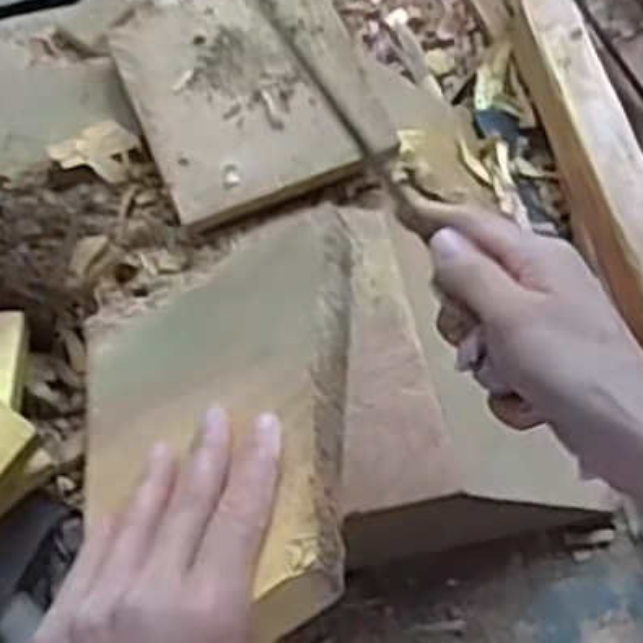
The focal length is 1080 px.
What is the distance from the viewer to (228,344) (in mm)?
470

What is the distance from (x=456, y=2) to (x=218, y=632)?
691mm

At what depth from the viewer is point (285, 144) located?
0.635 m

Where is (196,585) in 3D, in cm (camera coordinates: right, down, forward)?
(-4.1, 8.6, 34.9)

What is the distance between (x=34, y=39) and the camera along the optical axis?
2.888ft

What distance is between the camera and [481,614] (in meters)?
0.710

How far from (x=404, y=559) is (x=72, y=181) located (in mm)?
329

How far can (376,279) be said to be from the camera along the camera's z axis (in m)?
0.629

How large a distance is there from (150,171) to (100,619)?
1.170 ft

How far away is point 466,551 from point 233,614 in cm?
40.8

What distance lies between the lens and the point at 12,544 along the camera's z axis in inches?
27.01

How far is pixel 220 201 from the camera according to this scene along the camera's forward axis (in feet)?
2.044

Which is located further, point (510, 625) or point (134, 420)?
point (510, 625)

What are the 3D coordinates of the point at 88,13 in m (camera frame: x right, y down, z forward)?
(-0.194, -0.256, 0.891)

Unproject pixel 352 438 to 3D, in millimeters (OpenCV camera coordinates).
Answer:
(16, 64, 586)

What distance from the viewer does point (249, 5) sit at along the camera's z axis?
2.164 ft

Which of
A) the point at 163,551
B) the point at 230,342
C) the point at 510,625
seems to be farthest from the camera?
the point at 510,625

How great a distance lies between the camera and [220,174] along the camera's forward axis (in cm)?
62.7

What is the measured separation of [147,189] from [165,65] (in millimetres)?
75

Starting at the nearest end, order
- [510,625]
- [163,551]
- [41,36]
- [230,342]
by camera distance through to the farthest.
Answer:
[163,551] → [230,342] → [510,625] → [41,36]

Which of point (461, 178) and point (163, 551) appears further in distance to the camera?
point (461, 178)

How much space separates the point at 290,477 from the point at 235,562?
40mm
